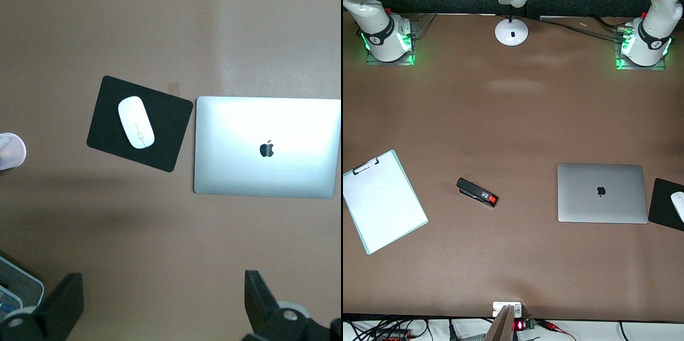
> Give the depth of the spot at (112, 13) relative to the camera. No need to be exact.
Around 58 centimeters.
> Measure the spot at (195, 22) to the spot at (11, 60), straight line. No need to be exact.
Around 41 centimeters.
> For this photo, is the spot at (325, 329) or the spot at (111, 277) closer to the camera?
The spot at (325, 329).
> Tell me the distance from the camera to the spot at (332, 140). No need to be exact.
Around 56 centimeters.
> At what distance from the camera does the spot at (223, 111) appear? No need to be exact.
Around 58 centimeters.
> From where this photo was taken, how far away is the spot at (11, 60)? No need to be exact.
Around 62 centimeters.
